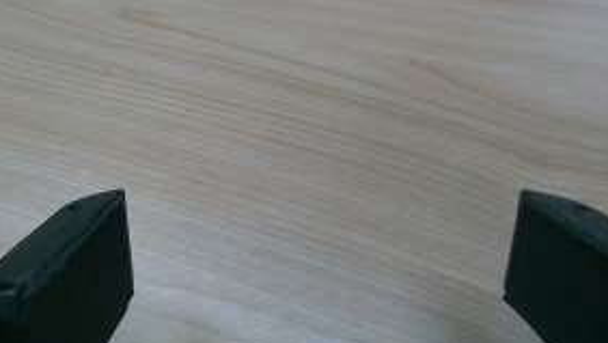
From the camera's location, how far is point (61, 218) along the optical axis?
0.260 feet

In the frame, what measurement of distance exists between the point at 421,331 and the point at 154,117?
0.107 m

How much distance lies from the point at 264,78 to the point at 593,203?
10.8cm

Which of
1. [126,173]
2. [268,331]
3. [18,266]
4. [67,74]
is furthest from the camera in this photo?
[67,74]

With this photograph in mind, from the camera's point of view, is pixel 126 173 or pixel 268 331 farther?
pixel 126 173

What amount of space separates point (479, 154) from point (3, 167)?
0.152 metres

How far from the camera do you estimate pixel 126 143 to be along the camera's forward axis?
0.499 ft

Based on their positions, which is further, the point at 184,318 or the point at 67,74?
the point at 67,74

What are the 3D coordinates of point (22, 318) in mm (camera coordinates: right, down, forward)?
(-37, 19, 59)

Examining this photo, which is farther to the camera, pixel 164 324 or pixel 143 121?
pixel 143 121

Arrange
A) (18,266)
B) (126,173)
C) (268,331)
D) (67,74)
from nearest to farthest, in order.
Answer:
1. (18,266)
2. (268,331)
3. (126,173)
4. (67,74)

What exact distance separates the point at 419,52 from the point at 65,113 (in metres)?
0.126

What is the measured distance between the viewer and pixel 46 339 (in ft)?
0.207

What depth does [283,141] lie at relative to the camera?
0.493ft

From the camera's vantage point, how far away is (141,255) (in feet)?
0.428

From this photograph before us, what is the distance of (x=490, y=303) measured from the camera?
12.1 centimetres

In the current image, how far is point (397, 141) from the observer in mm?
149

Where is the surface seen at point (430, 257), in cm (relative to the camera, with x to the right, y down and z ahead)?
(3.4, 2.3, 12.8)

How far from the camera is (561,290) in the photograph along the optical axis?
0.268 ft

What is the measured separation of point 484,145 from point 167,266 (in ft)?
0.332

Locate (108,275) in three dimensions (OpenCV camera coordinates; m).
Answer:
(-0.036, 0.019, 0.083)

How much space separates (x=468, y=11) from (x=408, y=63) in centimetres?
3.6

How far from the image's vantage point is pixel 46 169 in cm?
14.7
